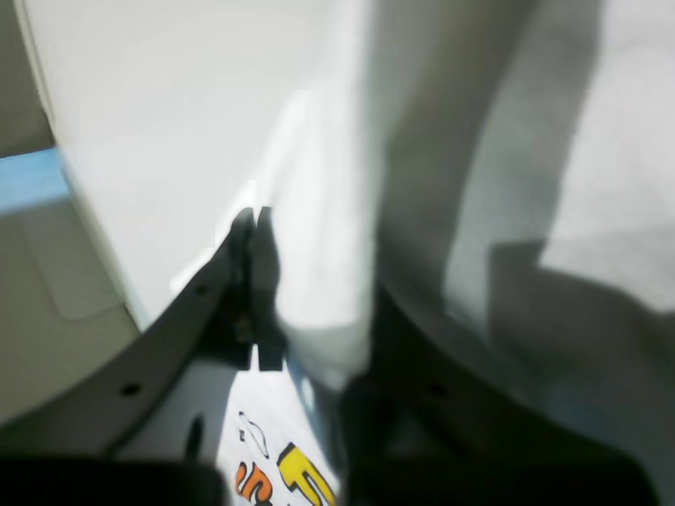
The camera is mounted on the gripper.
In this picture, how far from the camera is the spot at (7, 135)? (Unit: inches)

around 20.4 inches

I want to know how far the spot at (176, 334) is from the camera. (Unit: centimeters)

around 7.0 centimeters

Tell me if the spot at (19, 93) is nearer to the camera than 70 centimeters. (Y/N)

Y

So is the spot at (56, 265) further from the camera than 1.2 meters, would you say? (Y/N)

N

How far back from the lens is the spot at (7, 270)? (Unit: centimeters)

around 52.0 centimeters

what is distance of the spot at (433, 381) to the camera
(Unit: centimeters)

around 6.6 centimeters

